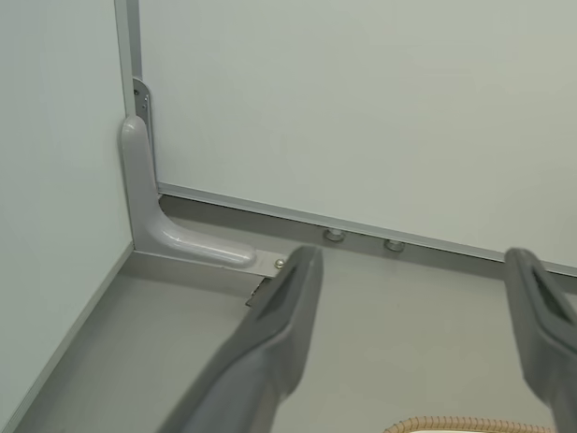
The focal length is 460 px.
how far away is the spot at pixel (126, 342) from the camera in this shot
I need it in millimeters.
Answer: Depth: 631mm.
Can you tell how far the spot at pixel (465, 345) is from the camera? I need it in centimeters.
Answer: It's about 66.0cm away.
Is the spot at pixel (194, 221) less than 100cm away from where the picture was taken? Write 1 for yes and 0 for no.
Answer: 1
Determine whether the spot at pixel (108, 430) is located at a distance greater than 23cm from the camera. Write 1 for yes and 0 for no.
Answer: 1
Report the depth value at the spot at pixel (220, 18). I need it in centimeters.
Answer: That's 59.1cm.
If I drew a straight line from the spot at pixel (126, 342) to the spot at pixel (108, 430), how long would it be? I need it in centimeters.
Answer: I'd say 11.6cm.
